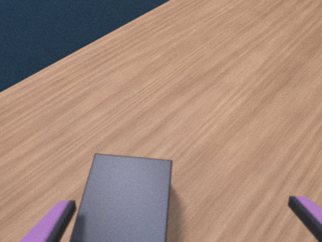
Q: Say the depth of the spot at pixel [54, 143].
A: Approx. 17.4 centimetres
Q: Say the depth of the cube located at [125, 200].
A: Approx. 10.6 centimetres
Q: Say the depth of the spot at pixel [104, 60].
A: Approx. 22.8 centimetres
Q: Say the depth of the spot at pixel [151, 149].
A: Approx. 17.0 centimetres
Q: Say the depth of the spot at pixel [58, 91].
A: Approx. 20.5 centimetres
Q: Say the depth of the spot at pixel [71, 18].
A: Approx. 55.6 centimetres
